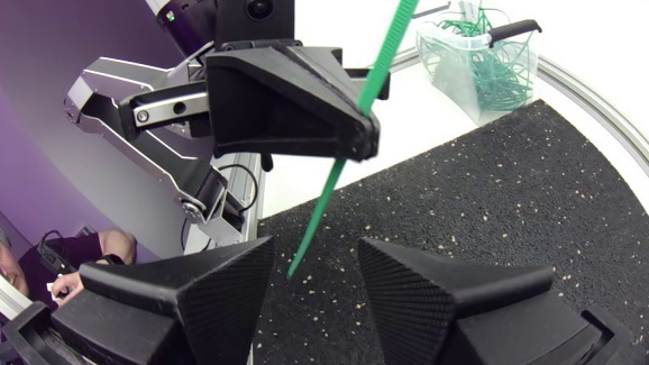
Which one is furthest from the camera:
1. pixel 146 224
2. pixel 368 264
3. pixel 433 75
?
pixel 146 224

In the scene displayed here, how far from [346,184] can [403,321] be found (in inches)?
14.55

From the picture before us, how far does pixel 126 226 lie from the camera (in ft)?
3.519

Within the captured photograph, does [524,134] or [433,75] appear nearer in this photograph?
[524,134]

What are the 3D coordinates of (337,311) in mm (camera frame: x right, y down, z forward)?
(16, 158, 284)

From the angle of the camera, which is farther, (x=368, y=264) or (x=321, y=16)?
(x=321, y=16)

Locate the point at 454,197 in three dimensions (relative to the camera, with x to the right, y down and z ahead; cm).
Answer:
(17.5, 2.0, 31.4)

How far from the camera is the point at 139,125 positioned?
4.01 inches

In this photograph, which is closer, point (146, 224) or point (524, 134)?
point (524, 134)

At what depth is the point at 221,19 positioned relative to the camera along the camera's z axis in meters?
0.121

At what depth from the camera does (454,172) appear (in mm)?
339

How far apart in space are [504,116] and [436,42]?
0.572 feet

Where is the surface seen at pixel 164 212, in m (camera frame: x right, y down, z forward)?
(-1.000, 0.196, 1.370)

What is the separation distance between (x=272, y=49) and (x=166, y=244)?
5.188 feet

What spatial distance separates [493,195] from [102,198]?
1555 millimetres

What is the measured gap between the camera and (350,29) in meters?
0.591

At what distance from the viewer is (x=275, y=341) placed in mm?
286

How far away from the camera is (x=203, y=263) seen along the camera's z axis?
0.060m

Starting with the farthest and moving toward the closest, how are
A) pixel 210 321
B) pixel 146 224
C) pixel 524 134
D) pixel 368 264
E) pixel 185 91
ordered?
pixel 146 224
pixel 524 134
pixel 185 91
pixel 368 264
pixel 210 321

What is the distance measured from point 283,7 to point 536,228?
0.339 m

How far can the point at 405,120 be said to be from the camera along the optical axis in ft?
1.579

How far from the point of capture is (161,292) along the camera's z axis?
1.46 inches

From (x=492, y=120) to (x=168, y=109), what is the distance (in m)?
0.453
